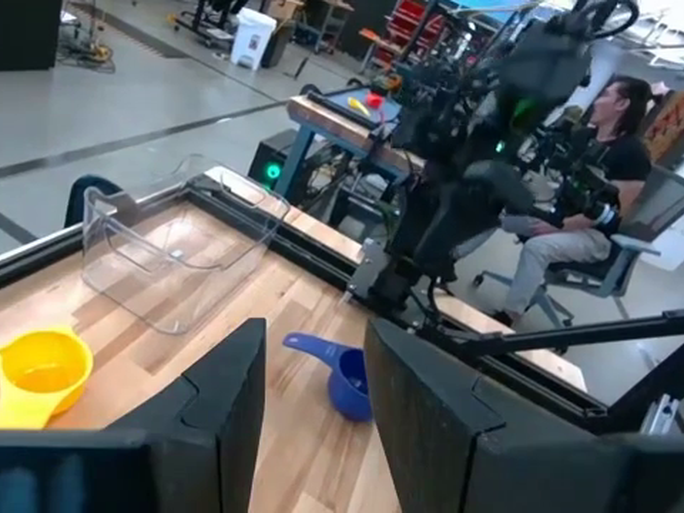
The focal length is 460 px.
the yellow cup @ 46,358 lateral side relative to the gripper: Left.
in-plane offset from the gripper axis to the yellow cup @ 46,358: Left by 22 centimetres and down by 17 centimetres.
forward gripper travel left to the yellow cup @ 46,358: 26 centimetres.
